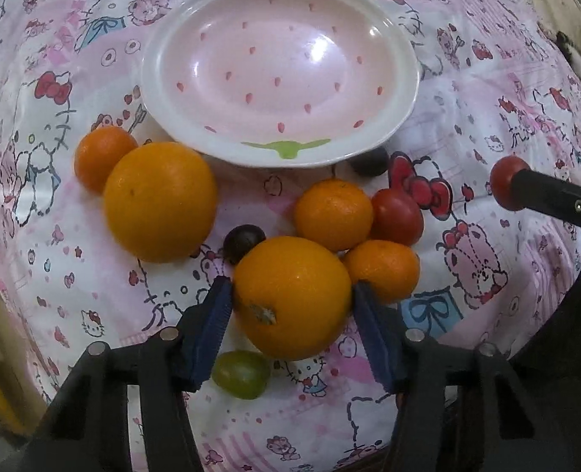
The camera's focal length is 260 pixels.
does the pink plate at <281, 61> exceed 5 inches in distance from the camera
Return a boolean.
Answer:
True
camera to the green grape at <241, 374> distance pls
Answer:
4.8 inches.
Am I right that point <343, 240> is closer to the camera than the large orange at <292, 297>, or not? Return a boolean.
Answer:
False
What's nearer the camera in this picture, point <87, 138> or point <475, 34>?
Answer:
Point <87, 138>.
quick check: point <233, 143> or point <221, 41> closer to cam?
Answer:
Point <233, 143>.
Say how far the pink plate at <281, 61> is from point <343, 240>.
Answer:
5.6 inches.
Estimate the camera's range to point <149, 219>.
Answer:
4.2 inches.
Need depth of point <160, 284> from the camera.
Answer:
5.4 inches.
